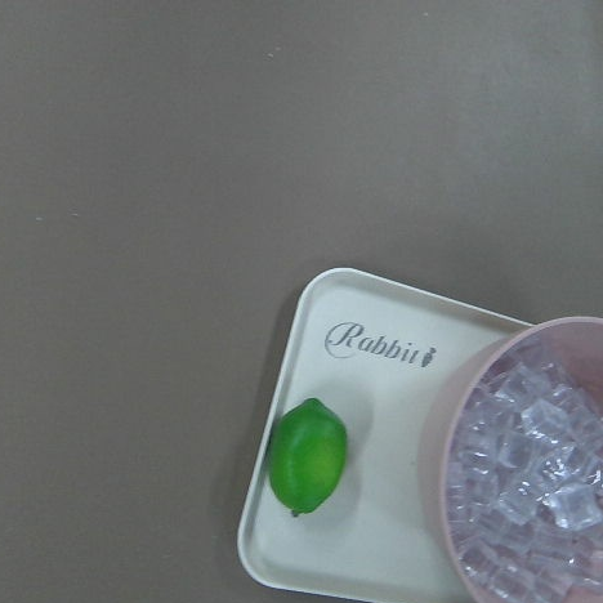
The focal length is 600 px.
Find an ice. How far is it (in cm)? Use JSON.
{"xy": [572, 503], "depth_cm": 40.0}
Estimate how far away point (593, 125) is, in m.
0.506
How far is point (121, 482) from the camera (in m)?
0.386
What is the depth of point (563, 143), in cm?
49.7
